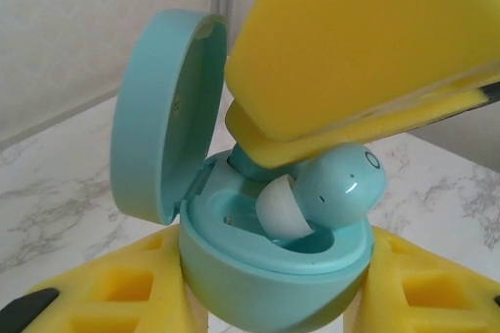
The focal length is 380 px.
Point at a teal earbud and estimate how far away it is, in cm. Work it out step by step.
Position in the image: (338, 189)
Edges: (262, 226), (381, 166)
Size in pixels = sqrt((381 - 262)^2 + (226 - 166)^2) = 133 px
Actual size ≈ 2.6 cm
Distance = focal length * actual size / size in pixels = 380 * 2.6 / 133 = 7.4 cm
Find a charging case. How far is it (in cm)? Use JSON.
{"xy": [274, 282], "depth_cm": 6.7}
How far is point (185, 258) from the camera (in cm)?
7.5
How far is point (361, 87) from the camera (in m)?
0.049
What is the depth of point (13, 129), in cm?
55.3
